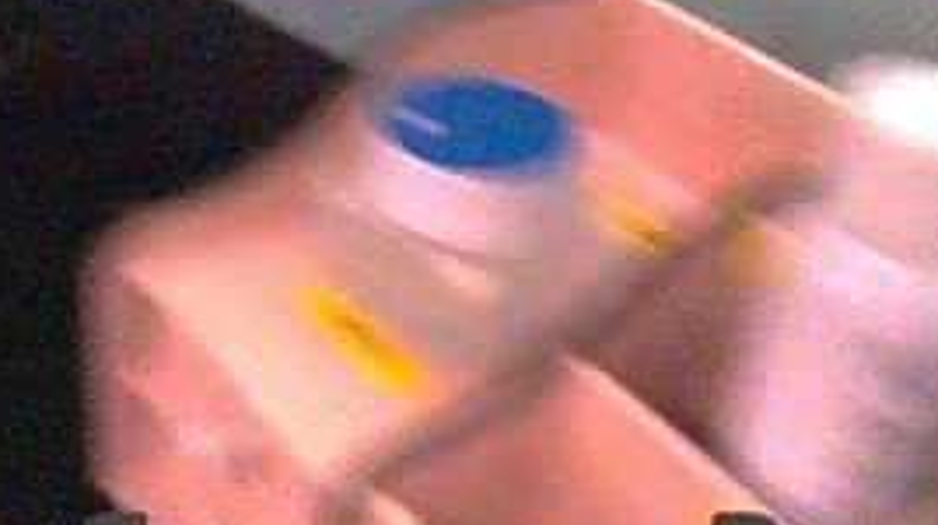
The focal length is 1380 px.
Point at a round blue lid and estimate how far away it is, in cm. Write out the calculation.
Pixel: (495, 127)
Opposite edges: (383, 126), (572, 126)
Size in the image = 572 - 383 = 189 px
True size ~ 4.6 cm
Depth = focal length * true size / size in the image = 1380 * 4.6 / 189 = 33.6 cm
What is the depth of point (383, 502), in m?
0.30
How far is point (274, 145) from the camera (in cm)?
60.6
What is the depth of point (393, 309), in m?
0.37
